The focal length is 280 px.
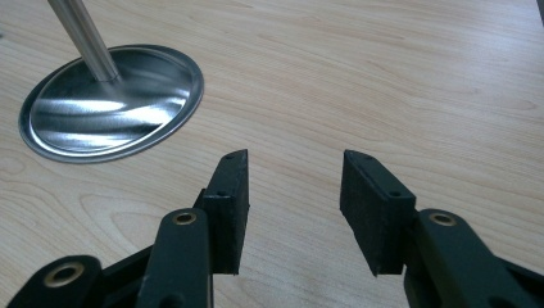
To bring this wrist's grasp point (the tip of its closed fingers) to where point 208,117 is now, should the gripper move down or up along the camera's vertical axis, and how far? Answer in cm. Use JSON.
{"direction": "up", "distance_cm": 3.8}

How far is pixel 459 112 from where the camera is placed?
0.730ft

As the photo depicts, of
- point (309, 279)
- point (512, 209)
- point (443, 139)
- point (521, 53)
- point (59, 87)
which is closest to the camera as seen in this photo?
point (309, 279)

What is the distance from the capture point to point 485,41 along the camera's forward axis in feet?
0.932

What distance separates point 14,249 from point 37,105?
0.394 ft

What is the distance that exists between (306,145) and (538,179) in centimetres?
15.6

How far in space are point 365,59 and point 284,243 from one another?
0.641 ft

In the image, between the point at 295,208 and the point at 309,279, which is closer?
the point at 309,279

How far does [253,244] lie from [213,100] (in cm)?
12.7

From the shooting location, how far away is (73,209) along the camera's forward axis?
17.3 centimetres

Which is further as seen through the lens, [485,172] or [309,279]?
[485,172]

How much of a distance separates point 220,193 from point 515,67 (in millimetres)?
317

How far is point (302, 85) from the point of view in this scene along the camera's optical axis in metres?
0.243

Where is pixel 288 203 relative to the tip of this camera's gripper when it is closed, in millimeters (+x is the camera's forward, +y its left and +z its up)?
(63, -2, -22)

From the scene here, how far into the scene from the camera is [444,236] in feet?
0.201

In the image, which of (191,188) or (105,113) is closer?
(191,188)

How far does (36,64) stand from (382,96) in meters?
0.322

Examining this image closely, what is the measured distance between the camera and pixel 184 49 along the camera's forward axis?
278 millimetres

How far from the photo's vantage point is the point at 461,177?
0.608 feet

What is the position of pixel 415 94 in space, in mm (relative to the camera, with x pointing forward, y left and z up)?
(236, -123, 52)

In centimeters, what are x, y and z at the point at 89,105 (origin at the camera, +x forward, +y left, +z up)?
(21.6, 14.2, 3.8)

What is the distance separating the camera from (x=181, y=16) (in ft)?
1.046

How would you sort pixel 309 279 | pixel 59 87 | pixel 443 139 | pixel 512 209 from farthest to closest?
pixel 59 87 → pixel 443 139 → pixel 512 209 → pixel 309 279

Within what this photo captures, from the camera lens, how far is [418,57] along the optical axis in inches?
10.56

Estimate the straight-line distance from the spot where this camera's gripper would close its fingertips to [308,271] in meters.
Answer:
0.067

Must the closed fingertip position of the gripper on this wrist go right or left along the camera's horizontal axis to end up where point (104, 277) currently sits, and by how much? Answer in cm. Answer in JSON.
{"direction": "left", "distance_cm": 4.4}

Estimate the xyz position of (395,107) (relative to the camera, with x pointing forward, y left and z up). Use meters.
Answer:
(0.226, -0.102, 0.039)
